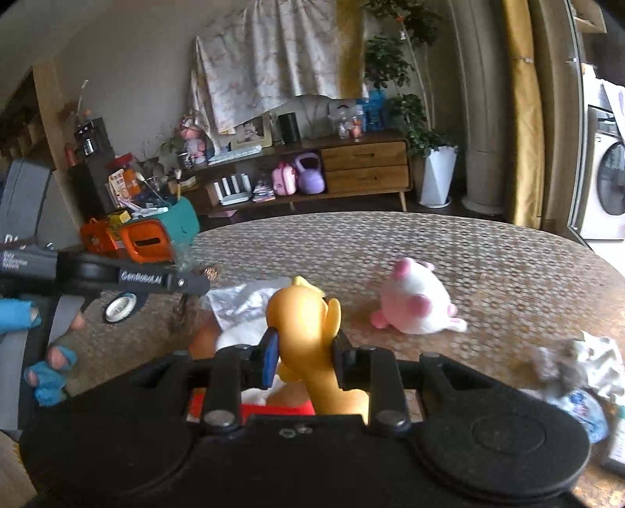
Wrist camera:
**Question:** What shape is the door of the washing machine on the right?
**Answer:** Round

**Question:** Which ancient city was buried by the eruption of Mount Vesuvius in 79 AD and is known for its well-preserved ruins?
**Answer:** The city was Pompeii, near modern Naples in Italy.

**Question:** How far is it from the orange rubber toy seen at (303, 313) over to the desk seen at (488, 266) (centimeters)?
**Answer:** 49.2

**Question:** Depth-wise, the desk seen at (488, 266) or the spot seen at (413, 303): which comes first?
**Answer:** spot seen at (413, 303)

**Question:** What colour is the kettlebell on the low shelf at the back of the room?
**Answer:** Purple

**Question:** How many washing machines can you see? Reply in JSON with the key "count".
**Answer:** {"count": 1}

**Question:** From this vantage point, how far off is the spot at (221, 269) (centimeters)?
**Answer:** 65.0

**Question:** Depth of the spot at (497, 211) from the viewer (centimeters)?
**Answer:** 148.3

